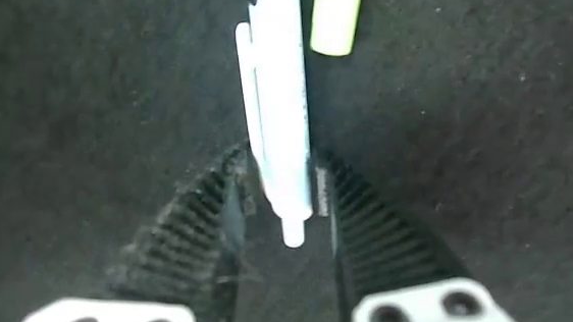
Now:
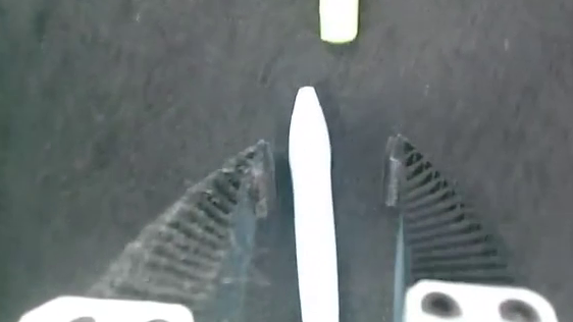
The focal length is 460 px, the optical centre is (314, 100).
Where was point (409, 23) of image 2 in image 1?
[415, 40]
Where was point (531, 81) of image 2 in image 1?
[540, 117]
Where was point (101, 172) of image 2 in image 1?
[58, 156]
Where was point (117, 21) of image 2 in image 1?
out of view
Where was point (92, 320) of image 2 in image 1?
on the gripper
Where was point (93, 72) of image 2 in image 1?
[50, 51]
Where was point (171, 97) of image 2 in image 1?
[138, 87]
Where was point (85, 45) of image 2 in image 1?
[40, 20]
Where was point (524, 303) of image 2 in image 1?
on the gripper
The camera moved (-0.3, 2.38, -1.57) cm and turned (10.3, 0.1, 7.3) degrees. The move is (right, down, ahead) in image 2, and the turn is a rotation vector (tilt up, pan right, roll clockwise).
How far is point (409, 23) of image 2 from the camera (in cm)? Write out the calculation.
In image 1: (415, 40)
Lens distortion: small
With the camera's turn undone = (415, 40) rotated by (-10.3, -0.1, -7.3) degrees = (410, 111)
Parallax in y = 111 − 23 = 88 px
Pixels from centre = 111 − 100 = 11 px
Depth = (focal length × move down − pixels from centre × move ahead) / parallax = (460 × 2.38 − 11 × (-1.57)) / 88 = (1094.8 − (-17.27)) / 88 = 1112.07 / 88 = 12.6 cm
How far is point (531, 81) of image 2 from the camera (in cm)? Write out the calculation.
In image 1: (540, 117)
Lens distortion: small
With the camera's turn undone = (540, 117) rotated by (-10.3, -0.1, -7.3) degrees = (549, 171)
Parallax in y = 171 − 81 = 90 px
Pixels from centre = 171 − 100 = 71 px
Depth = (focal length × move down − pixels from centre × move ahead) / parallax = (460 × 2.38 − 71 × (-1.57)) / 90 = (1094.8 − (-111.47)) / 90 = 1206.27 / 90 = 13.4 cm
